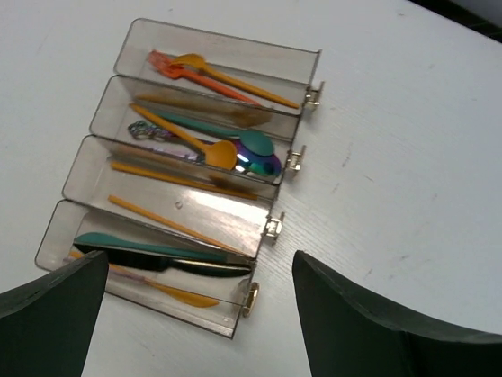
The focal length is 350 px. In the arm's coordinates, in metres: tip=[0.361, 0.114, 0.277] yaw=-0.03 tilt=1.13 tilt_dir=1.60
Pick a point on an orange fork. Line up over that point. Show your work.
Orange fork: at (158, 60)
Where the gripper would land: (234, 291)
Offset right in the picture ≈ -0.101 m
Offset up in the picture ≈ 0.304 m
Picture right, in the arm's axes = (cos(yaw), sin(yaw)) = (cos(-0.03), sin(-0.03)) = (1.000, -0.030)
Picture up, in the arm's axes = (-sin(yaw), cos(yaw)) = (0.030, 1.000)
Move = offset right × picture right + offset up × picture up = -0.101 × (1.000, -0.030) + 0.304 × (0.030, 1.000) = (-0.092, 0.307) m
New position = tip + move = (0.361, 0.114) + (-0.092, 0.307) = (0.269, 0.421) m
Distance to move = √((-0.092)² + 0.307²) = 0.320 m
Lined up before moving (within 0.02 m)? 0.320 ≥ 0.02, so no
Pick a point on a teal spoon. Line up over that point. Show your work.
Teal spoon: at (253, 139)
Where the gripper would land: (234, 291)
Offset right in the picture ≈ 0.024 m
Offset up in the picture ≈ 0.173 m
Picture right, in the arm's axes = (cos(yaw), sin(yaw)) = (cos(-0.03), sin(-0.03)) = (1.000, -0.030)
Picture up, in the arm's axes = (-sin(yaw), cos(yaw)) = (0.030, 1.000)
Move = offset right × picture right + offset up × picture up = 0.024 × (1.000, -0.030) + 0.173 × (0.030, 1.000) = (0.029, 0.172) m
New position = tip + move = (0.361, 0.114) + (0.029, 0.172) = (0.390, 0.286) m
Distance to move = √(0.029² + 0.172²) = 0.174 m
Lined up before moving (within 0.02 m)? 0.174 ≥ 0.02, so no
